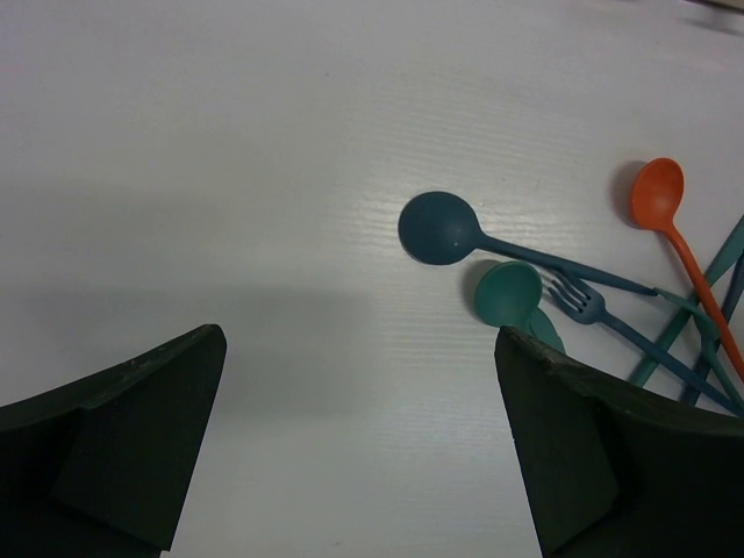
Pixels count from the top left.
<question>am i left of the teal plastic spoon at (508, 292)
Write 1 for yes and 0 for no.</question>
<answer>1</answer>
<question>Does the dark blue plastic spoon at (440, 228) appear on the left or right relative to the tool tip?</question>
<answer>right</answer>
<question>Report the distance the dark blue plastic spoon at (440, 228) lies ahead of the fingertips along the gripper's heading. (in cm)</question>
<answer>10.3 cm</answer>
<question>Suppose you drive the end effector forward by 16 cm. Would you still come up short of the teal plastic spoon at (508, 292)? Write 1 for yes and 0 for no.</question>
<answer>0</answer>
